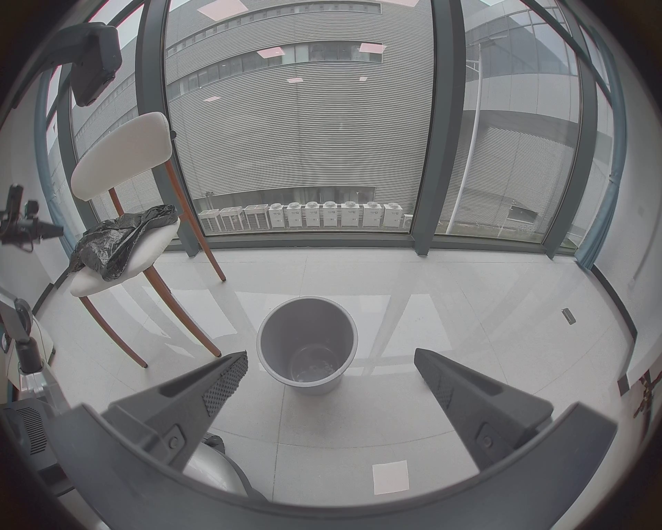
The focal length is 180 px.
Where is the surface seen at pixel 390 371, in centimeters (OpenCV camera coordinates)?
(15.0, 25.6, 39.2)

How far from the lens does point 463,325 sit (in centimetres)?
47.8

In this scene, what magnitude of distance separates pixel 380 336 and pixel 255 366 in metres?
0.342

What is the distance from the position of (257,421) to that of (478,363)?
1.920ft

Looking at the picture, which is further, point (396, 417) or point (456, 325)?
point (456, 325)

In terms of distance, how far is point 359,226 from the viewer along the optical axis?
93.3cm

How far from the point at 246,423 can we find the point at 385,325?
0.439 meters

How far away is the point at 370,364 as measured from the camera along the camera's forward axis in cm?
40.7

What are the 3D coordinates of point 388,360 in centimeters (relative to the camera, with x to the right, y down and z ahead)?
(15.0, 23.6, 41.3)

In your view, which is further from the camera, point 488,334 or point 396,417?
point 488,334

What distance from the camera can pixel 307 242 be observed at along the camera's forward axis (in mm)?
777

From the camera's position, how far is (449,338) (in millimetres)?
441

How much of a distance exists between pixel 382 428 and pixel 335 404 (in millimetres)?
119

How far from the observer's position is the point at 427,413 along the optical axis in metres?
0.306

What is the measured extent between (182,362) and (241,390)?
214 mm

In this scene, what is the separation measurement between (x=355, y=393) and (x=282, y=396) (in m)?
0.170

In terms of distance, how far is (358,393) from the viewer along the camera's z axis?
359 mm

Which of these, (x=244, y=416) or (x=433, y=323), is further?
(x=433, y=323)

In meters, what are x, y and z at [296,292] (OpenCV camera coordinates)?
(-0.111, 0.084, 0.590)

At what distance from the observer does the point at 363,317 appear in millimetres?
514

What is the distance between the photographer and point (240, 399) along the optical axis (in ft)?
1.132
